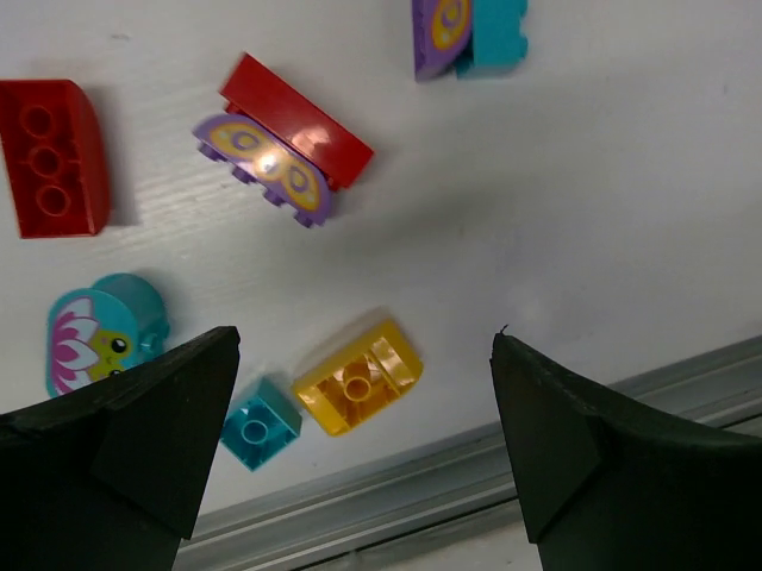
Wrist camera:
Is it left or right that the small teal brick seen at 263,422 needs to move in order to be horizontally centred in the image? -> right
State whether the small teal brick seen at 263,422 lies to the right or left of the lego seen at 54,154 as seen in the image. -> right
Is the small teal brick seen at 263,422 more than 5 cm in width? -> no
To reach the lego seen at 54,154 in this image, which way should the small teal brick seen at 263,422 go vertically? -> up
